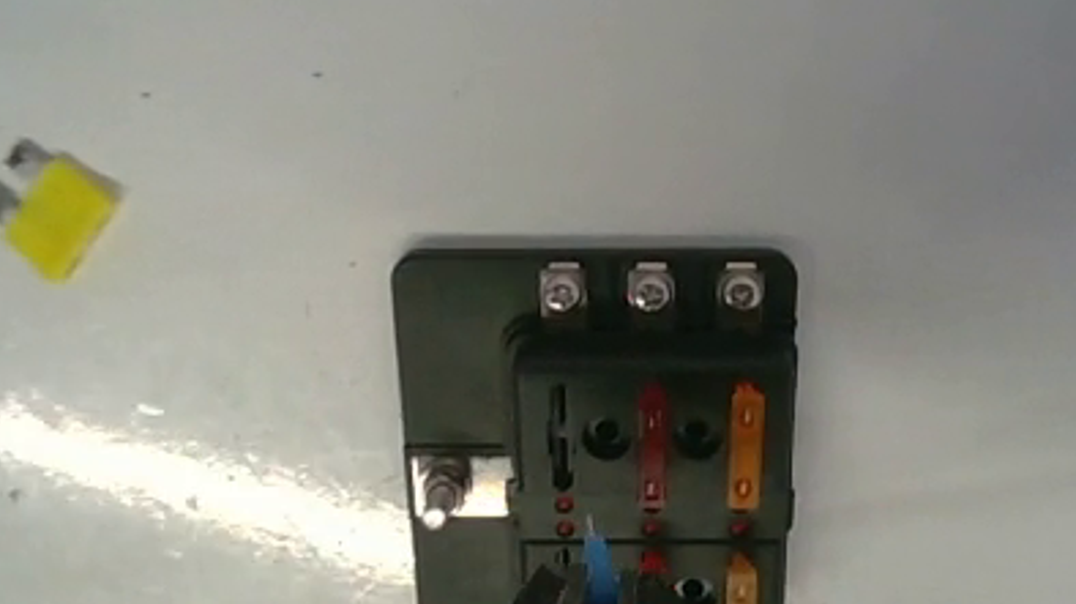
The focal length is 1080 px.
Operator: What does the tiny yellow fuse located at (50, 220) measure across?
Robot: roughly 19 millimeters
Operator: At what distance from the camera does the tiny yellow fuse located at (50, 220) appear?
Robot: 185 millimeters, roughly.
